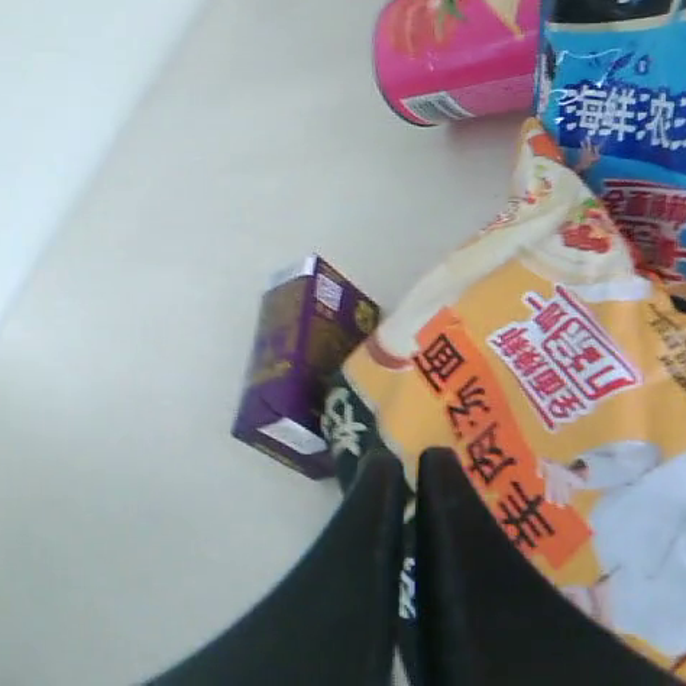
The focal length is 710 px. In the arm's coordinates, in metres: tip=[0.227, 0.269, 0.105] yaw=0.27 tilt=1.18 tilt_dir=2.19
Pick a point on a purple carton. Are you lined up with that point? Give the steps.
Purple carton: pixel (314, 320)
Going straight down, the gripper lands at: (610, 608)
Offset right in the image ~ -0.113 m
Offset up in the image ~ 0.141 m
Image right, in the arm's axes = (cos(yaw), sin(yaw)) = (cos(0.27), sin(0.27)) = (0.964, 0.267)
Image up, in the arm's axes = (-sin(yaw), cos(yaw)) = (-0.267, 0.964)
Move = offset right * image right + offset up * image up = -0.113 * (0.964, 0.267) + 0.141 * (-0.267, 0.964) = (-0.147, 0.106) m
Goal = tip + move = (0.227, 0.269) + (-0.147, 0.106) = (0.080, 0.375) m
Distance to move = sqrt((-0.147)**2 + 0.106**2) = 0.181 m
Lined up (within 0.02 m)? 0.181 >= 0.02, so no
